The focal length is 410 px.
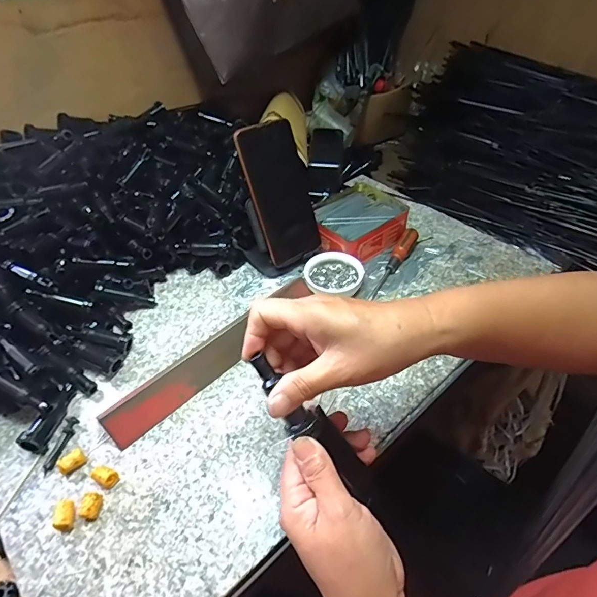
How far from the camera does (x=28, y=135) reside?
1.926 ft

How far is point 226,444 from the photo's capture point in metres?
0.381

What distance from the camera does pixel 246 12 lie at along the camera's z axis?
604 mm

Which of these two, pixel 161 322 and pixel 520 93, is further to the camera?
pixel 520 93

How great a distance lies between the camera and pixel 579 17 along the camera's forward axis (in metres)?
0.646

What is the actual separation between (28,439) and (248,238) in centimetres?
33.0

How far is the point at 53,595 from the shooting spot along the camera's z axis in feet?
0.999

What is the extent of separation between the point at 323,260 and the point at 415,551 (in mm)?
356

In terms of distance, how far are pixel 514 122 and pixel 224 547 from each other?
731 mm

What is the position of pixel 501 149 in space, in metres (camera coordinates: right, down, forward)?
(0.340, -0.247, 0.666)

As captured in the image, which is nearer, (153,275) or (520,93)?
(153,275)

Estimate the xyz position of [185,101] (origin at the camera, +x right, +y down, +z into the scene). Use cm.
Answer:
(-19.4, -34.0, 71.4)

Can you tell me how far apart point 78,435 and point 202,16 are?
1.836ft

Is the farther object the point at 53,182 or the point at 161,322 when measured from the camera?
the point at 53,182

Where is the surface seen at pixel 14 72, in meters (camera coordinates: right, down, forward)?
(-0.370, -0.296, 0.550)

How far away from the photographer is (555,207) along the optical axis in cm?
61.1

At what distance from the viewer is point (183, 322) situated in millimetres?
494

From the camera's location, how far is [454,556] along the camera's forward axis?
0.443 m

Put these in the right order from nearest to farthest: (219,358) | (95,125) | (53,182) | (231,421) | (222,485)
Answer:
(222,485)
(231,421)
(219,358)
(53,182)
(95,125)

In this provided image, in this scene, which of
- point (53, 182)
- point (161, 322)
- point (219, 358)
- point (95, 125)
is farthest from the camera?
point (95, 125)

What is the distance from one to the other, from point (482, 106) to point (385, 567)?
753 millimetres

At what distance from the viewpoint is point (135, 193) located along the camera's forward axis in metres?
0.555

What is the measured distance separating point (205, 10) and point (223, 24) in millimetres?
28
